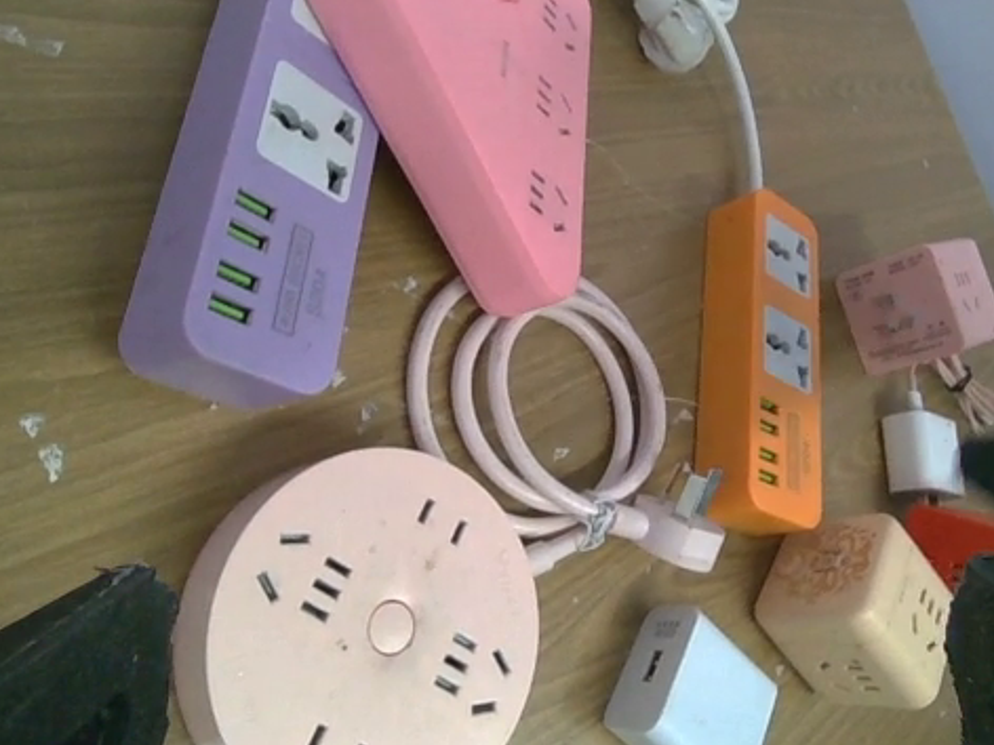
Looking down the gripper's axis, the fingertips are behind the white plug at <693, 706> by 5.0 inches.
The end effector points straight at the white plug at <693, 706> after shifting 1.9 inches to the right and 6.8 inches down.
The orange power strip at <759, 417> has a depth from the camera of 13.6 inches.
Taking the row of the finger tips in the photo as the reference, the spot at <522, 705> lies below it.
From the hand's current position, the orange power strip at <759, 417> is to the right.
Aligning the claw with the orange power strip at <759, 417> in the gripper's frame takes 3.4 inches to the right and 4.5 inches down.
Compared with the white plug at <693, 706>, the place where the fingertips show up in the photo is higher.
